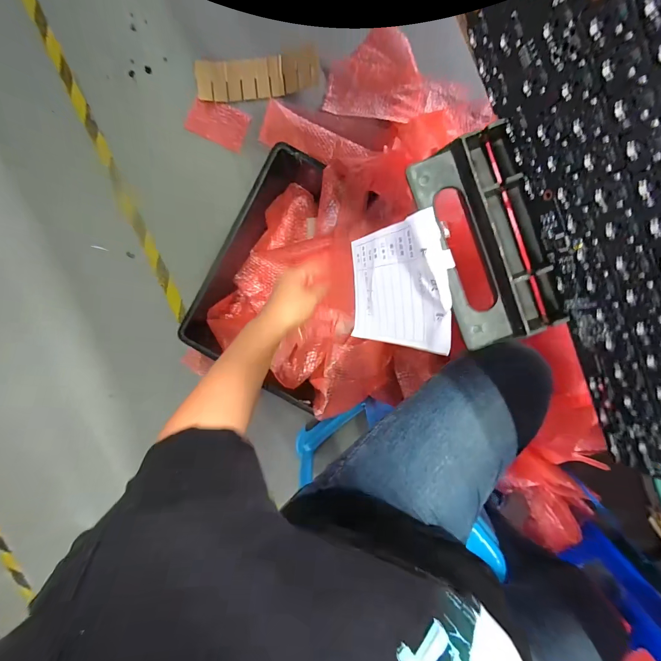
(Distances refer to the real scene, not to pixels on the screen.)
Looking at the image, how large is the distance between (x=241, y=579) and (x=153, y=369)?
1.50 meters

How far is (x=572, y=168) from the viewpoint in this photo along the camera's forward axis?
0.560ft

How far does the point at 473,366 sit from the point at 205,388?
36.1 cm

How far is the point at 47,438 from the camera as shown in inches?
50.52

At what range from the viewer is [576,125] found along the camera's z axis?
161 mm

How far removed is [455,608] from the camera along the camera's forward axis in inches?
8.88

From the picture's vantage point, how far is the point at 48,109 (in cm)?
105.9

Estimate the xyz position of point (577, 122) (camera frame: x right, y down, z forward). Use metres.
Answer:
(0.128, -0.108, 0.161)

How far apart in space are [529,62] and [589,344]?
0.557 ft

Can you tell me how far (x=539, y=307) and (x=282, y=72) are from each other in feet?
3.42

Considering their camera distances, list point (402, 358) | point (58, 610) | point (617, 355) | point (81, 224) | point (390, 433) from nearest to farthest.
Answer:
point (58, 610) → point (617, 355) → point (390, 433) → point (402, 358) → point (81, 224)

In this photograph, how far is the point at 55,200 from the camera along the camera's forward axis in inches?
45.24

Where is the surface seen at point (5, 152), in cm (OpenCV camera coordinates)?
(-103.4, -56.6, 98.1)

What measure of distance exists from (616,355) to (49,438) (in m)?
1.79

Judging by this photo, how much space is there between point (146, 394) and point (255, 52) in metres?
1.42

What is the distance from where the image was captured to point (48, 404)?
128.2 centimetres

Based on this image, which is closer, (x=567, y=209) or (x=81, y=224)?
(x=567, y=209)

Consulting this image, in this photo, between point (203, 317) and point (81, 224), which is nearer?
point (203, 317)

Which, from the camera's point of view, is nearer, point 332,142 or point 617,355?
point 617,355

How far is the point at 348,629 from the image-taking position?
0.19 metres

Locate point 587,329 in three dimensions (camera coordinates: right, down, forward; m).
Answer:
(0.163, 0.000, 0.196)

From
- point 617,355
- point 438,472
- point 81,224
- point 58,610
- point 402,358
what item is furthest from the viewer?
point 81,224

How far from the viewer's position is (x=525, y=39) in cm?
16.9
